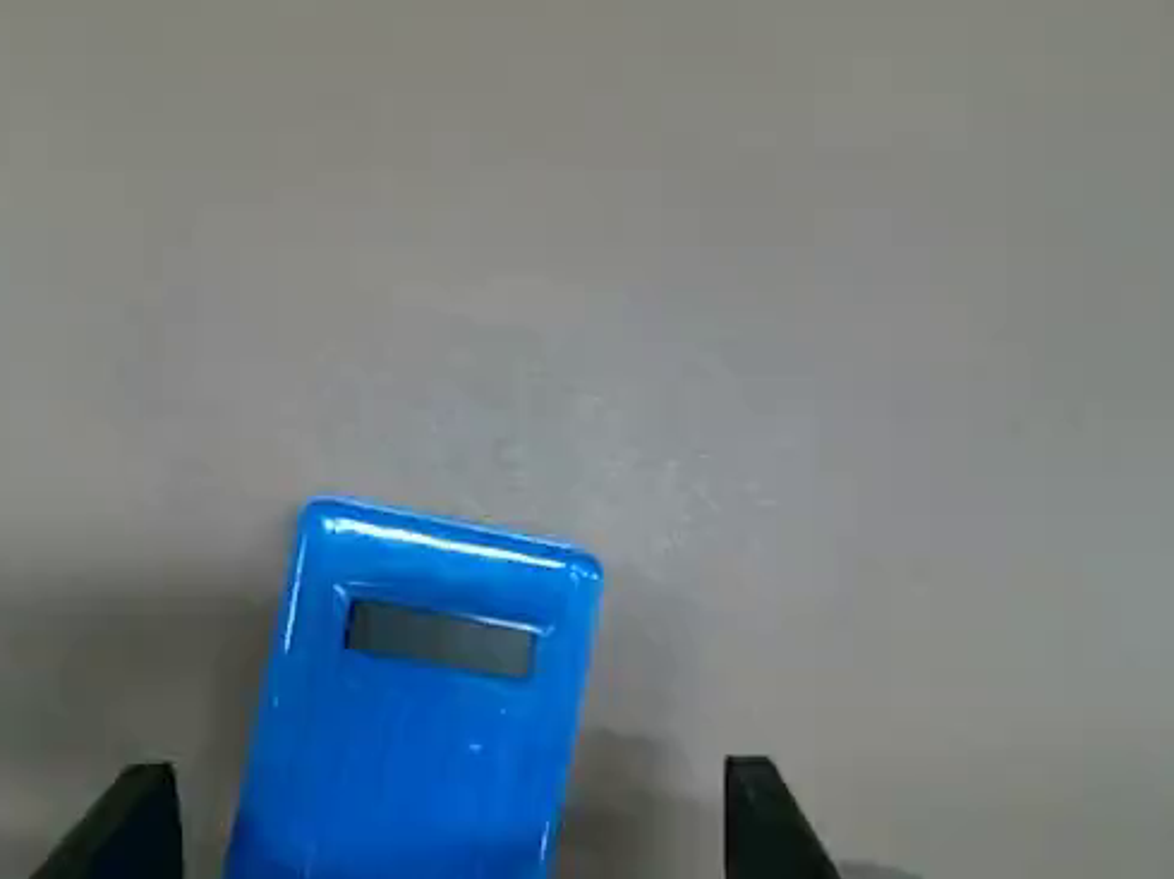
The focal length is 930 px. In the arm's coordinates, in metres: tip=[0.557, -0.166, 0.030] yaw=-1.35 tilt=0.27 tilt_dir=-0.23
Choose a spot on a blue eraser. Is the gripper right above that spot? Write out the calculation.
Blue eraser: pixel (425, 750)
Spot straight below the gripper: (460, 767)
Gap right in the picture ≈ -0.006 m
Gap up in the picture ≈ 0.004 m
Picture right, in the arm's axes = (cos(yaw), sin(yaw)) = (cos(-1.35), sin(-1.35)) = (0.219, -0.976)
Picture up, in the arm's axes = (-sin(yaw), cos(yaw)) = (0.976, 0.219)
Move = gap right * picture right + gap up * picture up = -0.006 * (0.219, -0.976) + 0.004 * (0.976, 0.219) = (0.003, 0.007) m
Target = tip + move = (0.557, -0.166) + (0.003, 0.007) = (0.560, -0.159) m
Distance to move = sqrt(0.003^2 + 0.007^2) = 0.008 m
Lined up (within 0.02 m)? 0.008 < 0.02, so yes
